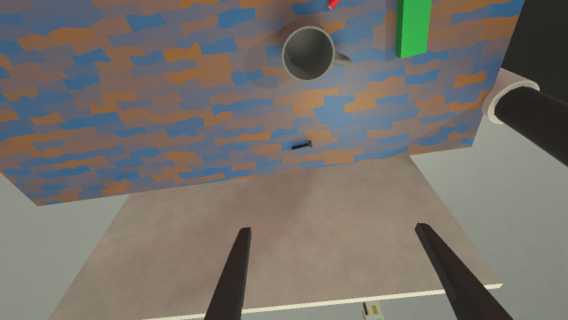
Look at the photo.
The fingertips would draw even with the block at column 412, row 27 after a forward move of 0.35 metres.
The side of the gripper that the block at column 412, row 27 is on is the right.
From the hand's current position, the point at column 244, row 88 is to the left.
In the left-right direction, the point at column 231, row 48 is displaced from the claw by 0.11 metres to the left.
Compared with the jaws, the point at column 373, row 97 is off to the right.
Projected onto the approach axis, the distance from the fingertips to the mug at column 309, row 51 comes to 0.37 metres.
